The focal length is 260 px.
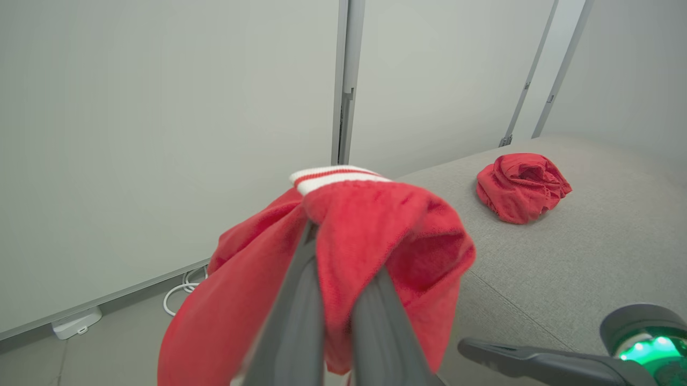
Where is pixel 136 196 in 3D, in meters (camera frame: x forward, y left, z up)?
(0.547, 0.442, -0.027)

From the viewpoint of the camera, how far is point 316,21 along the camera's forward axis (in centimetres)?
60.2

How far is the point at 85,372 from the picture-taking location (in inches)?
20.46

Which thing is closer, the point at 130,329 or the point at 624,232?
the point at 624,232

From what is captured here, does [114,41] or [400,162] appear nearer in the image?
[114,41]

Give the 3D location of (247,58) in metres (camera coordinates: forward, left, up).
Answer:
(0.554, 0.203, 0.268)

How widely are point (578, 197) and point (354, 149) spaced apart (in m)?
0.573

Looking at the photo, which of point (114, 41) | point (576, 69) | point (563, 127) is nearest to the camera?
point (114, 41)

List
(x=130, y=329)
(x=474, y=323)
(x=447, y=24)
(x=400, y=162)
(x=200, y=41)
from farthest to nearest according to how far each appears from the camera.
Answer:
(x=400, y=162)
(x=447, y=24)
(x=130, y=329)
(x=200, y=41)
(x=474, y=323)

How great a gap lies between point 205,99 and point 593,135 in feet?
4.982

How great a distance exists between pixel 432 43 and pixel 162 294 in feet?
3.563

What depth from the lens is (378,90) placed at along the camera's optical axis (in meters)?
0.793

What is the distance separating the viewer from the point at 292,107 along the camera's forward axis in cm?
66.5

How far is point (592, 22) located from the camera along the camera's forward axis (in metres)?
1.035

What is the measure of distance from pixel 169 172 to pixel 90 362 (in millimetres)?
458

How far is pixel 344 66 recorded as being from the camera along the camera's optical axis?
70.5cm

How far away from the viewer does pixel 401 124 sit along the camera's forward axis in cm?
92.0

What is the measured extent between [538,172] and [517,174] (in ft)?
0.103

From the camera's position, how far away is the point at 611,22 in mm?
979

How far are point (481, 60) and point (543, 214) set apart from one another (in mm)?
768

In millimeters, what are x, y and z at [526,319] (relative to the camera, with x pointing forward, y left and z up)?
(333, -239, -177)

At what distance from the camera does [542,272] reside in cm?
36.7
